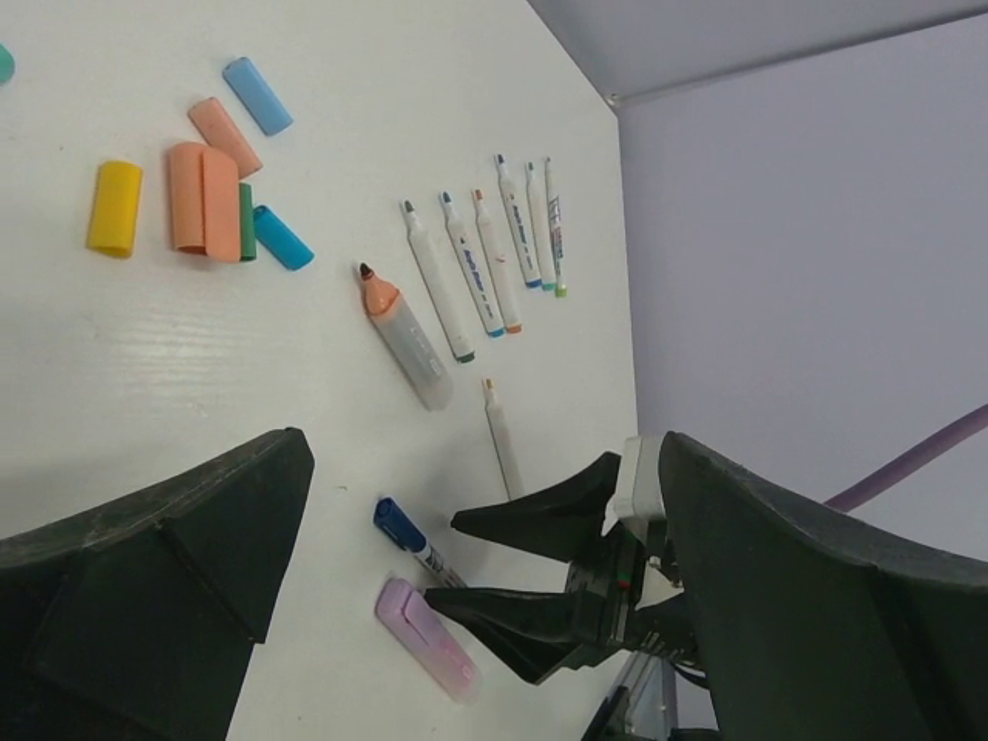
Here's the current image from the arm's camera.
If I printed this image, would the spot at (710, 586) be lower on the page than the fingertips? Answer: Yes.
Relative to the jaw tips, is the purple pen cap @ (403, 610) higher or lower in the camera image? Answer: Lower.
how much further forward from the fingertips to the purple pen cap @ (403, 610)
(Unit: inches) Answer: Approximately 0.8 inches.
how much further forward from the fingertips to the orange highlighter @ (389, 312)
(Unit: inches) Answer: Approximately 5.7 inches.
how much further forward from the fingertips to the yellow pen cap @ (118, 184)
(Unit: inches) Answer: Approximately 3.6 inches.
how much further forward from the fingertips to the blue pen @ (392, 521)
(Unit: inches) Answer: Approximately 2.4 inches.
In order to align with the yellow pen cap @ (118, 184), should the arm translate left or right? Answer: Left.
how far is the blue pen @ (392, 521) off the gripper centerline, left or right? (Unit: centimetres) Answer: Left 5.3 centimetres.
